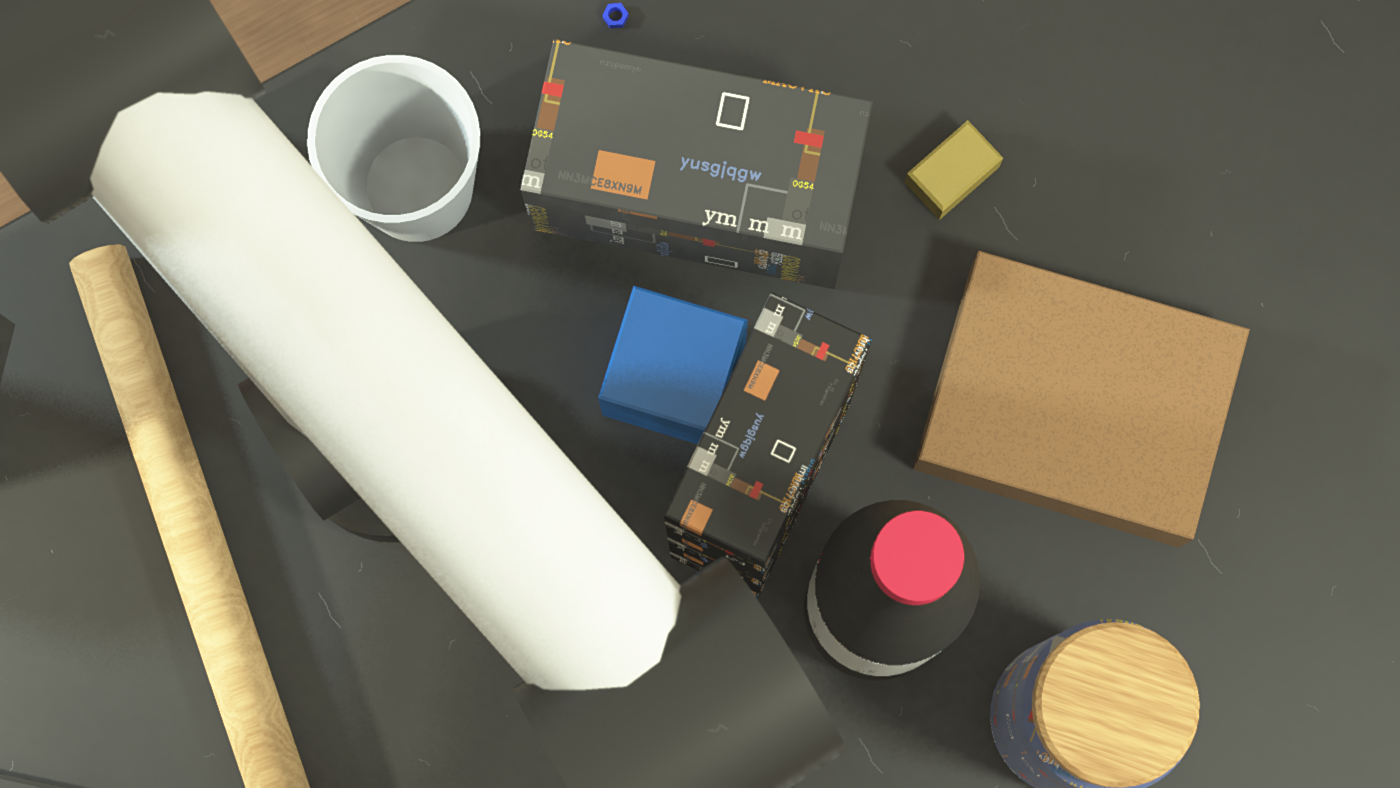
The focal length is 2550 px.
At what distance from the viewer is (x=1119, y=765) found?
3.046 feet

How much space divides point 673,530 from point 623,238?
6.71 inches

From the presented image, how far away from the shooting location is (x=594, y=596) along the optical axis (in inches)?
26.06

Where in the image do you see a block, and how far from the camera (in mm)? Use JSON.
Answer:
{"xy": [953, 170], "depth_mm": 1087}

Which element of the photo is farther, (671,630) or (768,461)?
(768,461)

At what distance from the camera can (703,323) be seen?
1.046 meters

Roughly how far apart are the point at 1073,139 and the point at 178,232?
54.8cm

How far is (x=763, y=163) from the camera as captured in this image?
3.383 feet

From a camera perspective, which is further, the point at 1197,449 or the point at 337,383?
the point at 1197,449

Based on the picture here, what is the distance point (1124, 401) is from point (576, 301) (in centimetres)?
23.7

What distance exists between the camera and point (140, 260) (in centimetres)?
110.2

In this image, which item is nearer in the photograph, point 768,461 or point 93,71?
point 93,71

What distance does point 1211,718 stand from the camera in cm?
106.8

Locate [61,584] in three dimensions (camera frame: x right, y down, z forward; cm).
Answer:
(-27.0, 8.1, 107.9)

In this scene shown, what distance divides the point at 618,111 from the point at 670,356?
0.102 m

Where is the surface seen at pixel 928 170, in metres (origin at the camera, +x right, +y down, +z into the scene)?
(0.097, -0.095, 1.087)

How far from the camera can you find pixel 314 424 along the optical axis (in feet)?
2.177

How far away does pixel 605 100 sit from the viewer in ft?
3.398

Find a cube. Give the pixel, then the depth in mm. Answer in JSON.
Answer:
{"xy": [670, 364], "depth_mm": 1043}
